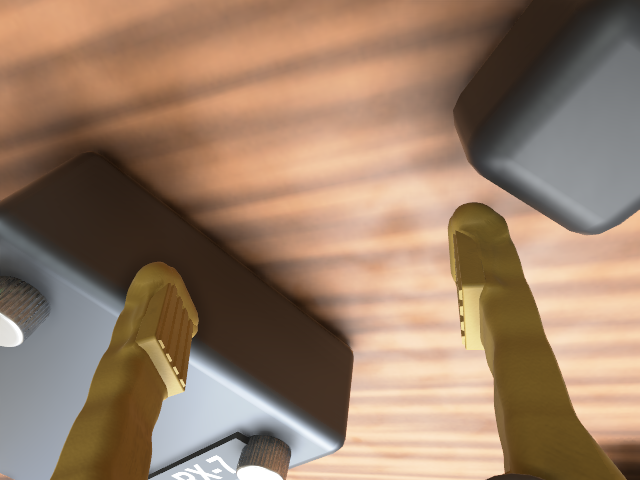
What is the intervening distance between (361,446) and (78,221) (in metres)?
0.243

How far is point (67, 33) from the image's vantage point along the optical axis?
0.472 ft

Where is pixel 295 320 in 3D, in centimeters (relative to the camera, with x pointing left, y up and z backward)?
(1.2, -4.1, -19.5)

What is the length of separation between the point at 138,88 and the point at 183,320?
93 mm

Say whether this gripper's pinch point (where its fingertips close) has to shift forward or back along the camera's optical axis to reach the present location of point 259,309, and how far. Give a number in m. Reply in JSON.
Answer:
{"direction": "forward", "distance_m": 0.046}

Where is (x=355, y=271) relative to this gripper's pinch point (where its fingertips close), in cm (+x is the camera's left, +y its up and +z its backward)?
(-1.9, -0.5, -5.3)

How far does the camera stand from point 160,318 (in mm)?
110

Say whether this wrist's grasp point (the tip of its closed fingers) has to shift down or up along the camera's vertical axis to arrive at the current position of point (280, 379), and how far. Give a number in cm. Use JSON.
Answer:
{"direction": "down", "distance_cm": 5.0}

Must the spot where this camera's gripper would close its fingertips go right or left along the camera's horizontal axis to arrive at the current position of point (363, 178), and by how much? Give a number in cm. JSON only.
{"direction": "right", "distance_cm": 2.0}

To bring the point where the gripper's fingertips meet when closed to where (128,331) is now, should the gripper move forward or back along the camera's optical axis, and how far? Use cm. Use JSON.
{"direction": "back", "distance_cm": 2.6}

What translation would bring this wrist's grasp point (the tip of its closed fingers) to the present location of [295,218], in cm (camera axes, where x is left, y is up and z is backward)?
(0.9, 2.0, -4.1)

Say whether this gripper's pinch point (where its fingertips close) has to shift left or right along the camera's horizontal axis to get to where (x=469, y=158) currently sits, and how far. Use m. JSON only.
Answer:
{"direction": "right", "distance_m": 0.043}

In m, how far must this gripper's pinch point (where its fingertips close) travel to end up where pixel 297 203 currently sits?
0.045

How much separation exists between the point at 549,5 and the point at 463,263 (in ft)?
0.223

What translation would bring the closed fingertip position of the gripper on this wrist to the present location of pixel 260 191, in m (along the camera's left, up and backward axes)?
(0.024, 0.032, -0.035)

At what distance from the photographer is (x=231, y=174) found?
168 mm

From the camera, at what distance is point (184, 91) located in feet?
0.492

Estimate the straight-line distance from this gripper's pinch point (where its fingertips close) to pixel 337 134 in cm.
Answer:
5.4

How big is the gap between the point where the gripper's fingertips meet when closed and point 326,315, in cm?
8.0

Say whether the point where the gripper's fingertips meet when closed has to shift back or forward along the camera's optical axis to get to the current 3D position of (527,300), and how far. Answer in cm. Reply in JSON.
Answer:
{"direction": "back", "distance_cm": 5.0}
